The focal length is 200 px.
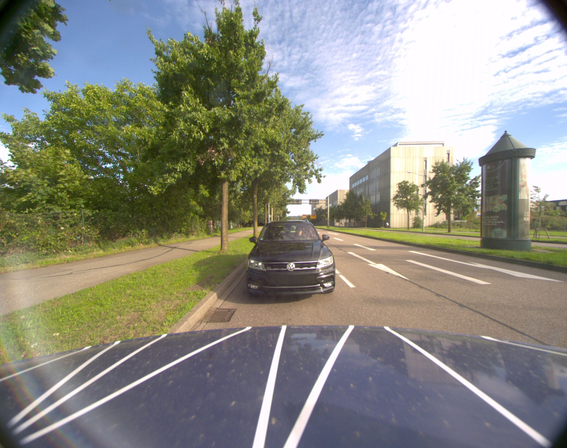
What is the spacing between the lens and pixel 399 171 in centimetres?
5712

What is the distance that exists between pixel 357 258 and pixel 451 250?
452 centimetres

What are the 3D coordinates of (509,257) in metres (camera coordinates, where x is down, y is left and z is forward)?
(1.11, -8.13, 7.19)

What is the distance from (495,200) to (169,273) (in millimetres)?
13598

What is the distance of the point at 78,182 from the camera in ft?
31.2

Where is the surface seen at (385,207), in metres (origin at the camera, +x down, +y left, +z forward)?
(-5.87, -30.83, 60.84)

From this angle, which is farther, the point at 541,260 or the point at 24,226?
the point at 24,226

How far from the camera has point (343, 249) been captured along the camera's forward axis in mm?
11944

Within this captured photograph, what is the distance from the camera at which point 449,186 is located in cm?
2627

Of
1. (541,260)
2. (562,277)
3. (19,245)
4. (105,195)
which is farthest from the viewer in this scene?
(105,195)

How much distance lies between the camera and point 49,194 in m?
8.35

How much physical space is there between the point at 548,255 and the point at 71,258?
17.8m

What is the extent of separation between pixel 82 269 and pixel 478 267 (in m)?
13.4

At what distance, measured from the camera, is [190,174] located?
22.8ft

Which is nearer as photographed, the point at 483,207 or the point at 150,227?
the point at 483,207

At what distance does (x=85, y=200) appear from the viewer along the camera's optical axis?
10076 mm

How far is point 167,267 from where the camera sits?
710cm

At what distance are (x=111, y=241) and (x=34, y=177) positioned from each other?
378cm

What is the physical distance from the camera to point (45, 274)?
5906mm

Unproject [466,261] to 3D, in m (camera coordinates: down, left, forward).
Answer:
(1.38, -7.05, 7.71)

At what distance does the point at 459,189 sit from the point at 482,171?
2475 cm

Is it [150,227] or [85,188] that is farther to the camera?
[150,227]

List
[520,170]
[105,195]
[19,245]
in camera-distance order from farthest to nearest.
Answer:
[105,195], [520,170], [19,245]
